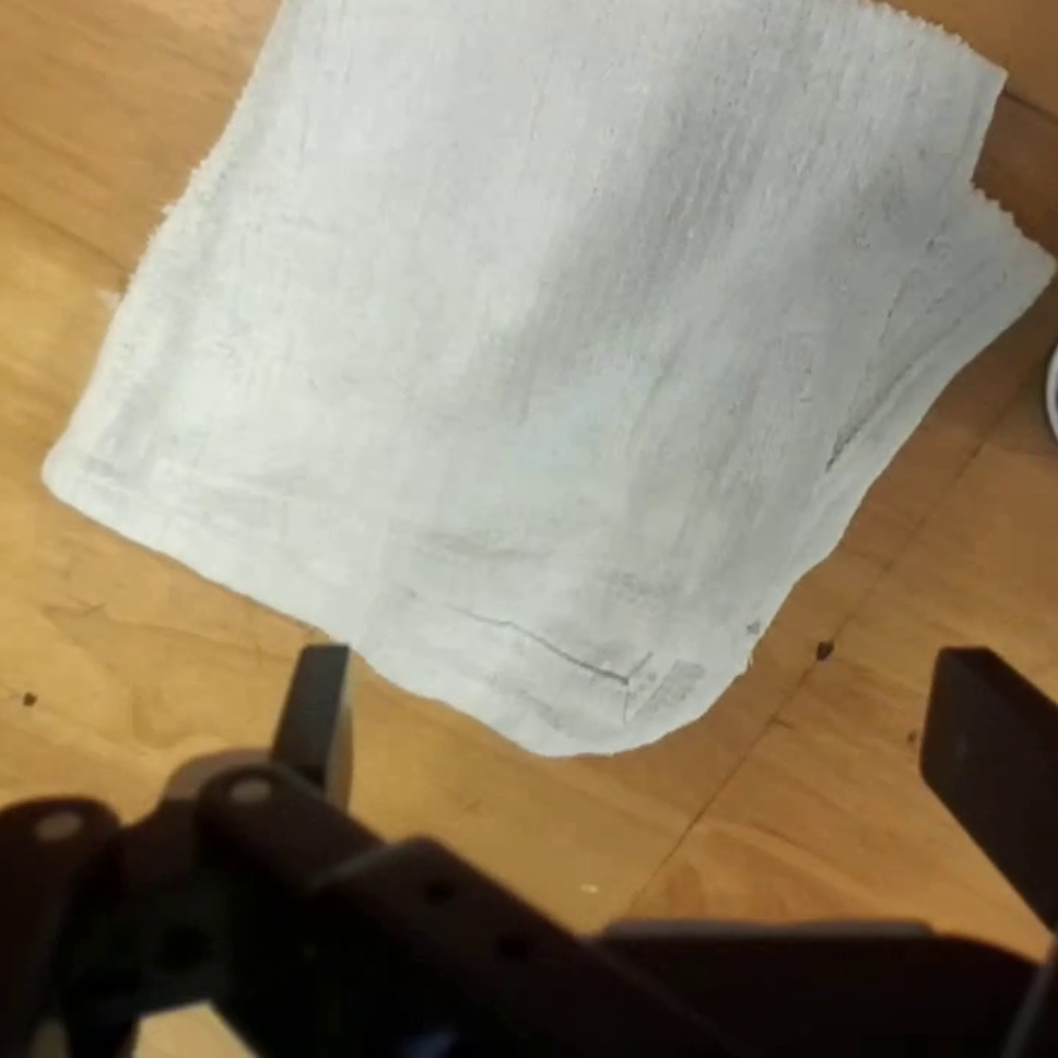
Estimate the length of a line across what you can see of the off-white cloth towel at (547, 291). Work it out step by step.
Actual size ≈ 20.5 cm
Edges: (230, 119), (878, 471)
Size in the image = √((878 − 230)² + (471 − 119)²) = 737 px
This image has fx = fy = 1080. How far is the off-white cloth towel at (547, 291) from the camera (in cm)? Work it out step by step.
Depth = focal length × actual size ÷ size in the image = 1080 × 20.5 ÷ 737 = 30.0 cm
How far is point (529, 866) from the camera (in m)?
0.388
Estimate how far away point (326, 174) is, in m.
0.294
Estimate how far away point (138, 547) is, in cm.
35.5
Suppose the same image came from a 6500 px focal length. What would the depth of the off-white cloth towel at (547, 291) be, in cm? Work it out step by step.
Depth = focal length × actual size ÷ size in the image = 6500 × 20.5 ÷ 737 = 180.8 cm
